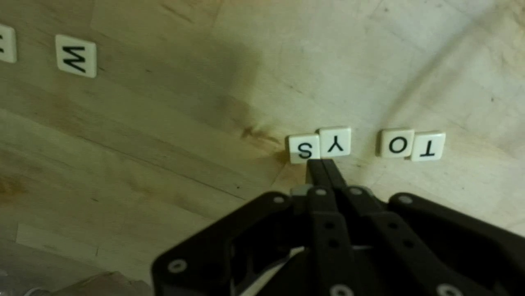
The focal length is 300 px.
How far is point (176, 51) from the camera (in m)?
0.160
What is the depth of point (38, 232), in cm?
23.0
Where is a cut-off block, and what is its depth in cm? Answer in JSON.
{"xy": [7, 44], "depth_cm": 15.5}
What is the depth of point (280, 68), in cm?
16.4
